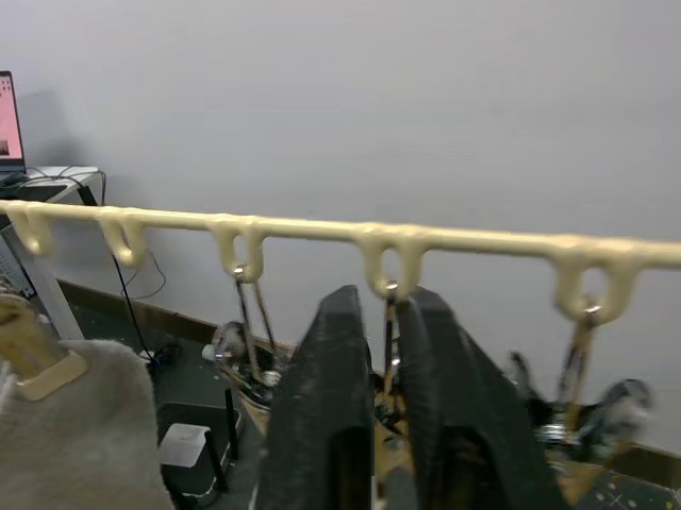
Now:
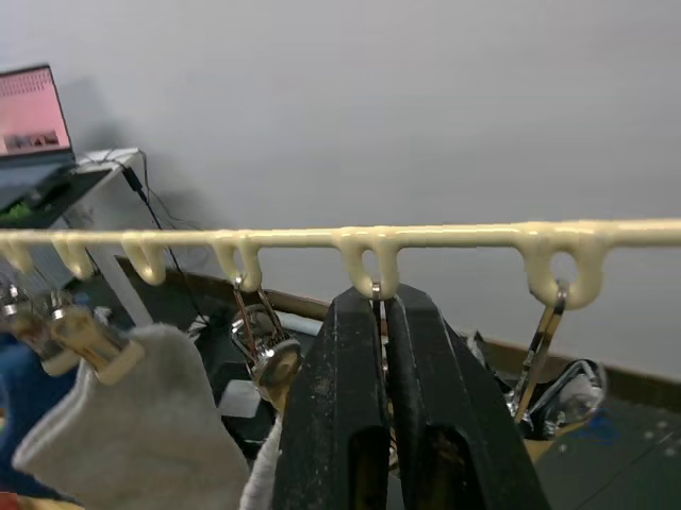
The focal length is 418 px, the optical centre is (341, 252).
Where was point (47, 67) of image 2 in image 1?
[8, 74]
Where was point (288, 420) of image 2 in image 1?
on the gripper
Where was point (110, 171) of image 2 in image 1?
[64, 187]
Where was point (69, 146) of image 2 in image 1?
[21, 158]
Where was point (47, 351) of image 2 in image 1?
out of view
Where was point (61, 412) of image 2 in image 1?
out of view
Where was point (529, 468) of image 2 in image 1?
on the gripper
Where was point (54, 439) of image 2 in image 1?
out of view
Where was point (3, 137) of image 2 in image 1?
out of view
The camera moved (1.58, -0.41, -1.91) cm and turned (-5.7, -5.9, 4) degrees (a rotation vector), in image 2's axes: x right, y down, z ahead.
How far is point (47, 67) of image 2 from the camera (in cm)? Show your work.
Match in image 1: (8, 74)
Lens distortion: small
Without the rotation = (8, 74) rotated by (5.7, 5.9, -4) degrees = (49, 60)
Shift in y = 60 - 67 = -7 px, too small to triangulate
Estimated depth ~ 99.6 cm
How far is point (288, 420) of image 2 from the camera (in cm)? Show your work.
Match in image 1: it moves with the camera, so can't triangulate
Estimated depth ~ 6.2 cm
